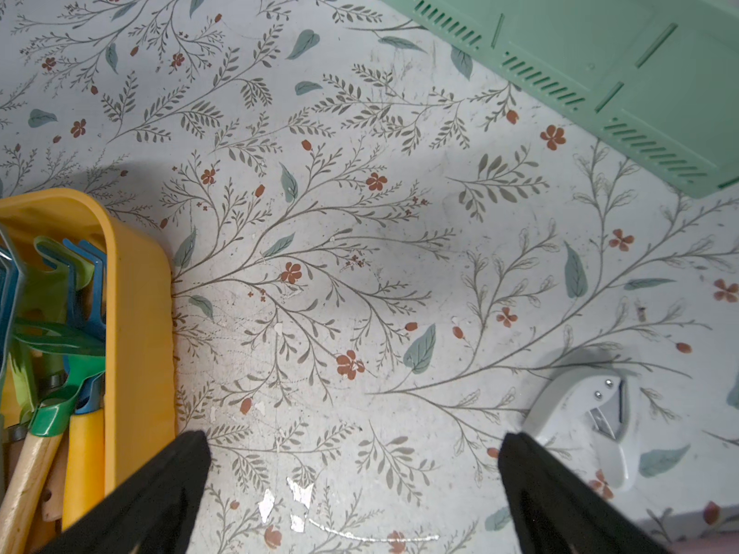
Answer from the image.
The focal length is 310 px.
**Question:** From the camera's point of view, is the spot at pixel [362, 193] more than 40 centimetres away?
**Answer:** no

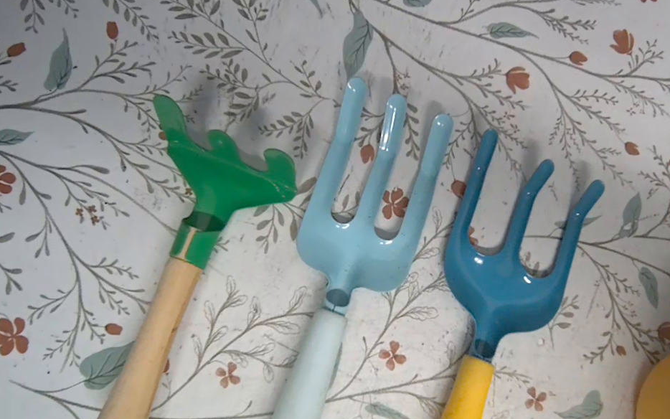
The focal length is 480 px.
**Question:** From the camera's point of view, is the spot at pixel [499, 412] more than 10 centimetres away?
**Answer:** yes

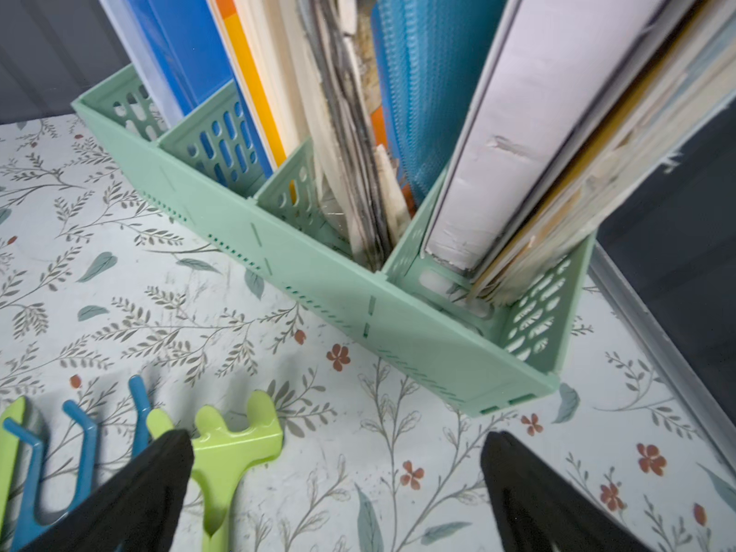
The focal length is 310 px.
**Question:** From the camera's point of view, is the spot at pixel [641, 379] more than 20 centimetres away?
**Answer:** yes

